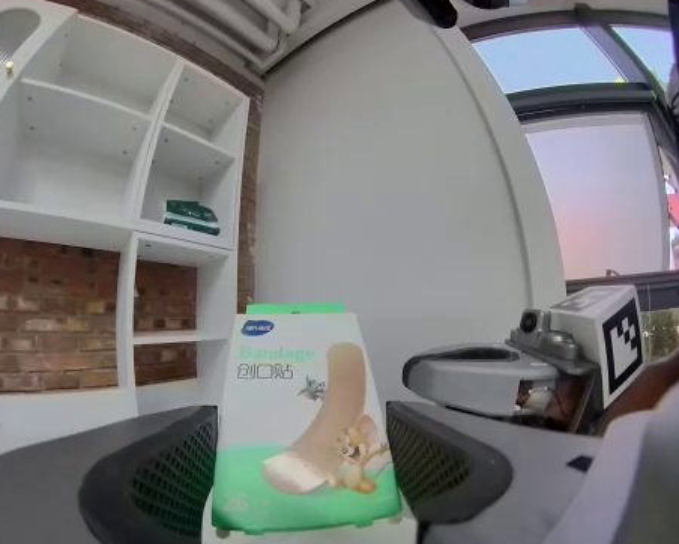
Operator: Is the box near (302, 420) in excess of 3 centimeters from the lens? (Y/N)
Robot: Y
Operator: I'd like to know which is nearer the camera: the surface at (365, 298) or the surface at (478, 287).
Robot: the surface at (478, 287)
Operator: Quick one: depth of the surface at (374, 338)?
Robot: 73.7 centimeters
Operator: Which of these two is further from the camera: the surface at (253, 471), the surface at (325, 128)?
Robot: the surface at (325, 128)
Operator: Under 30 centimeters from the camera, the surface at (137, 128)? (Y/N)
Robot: N
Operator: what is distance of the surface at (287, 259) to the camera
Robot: 98.9 centimeters
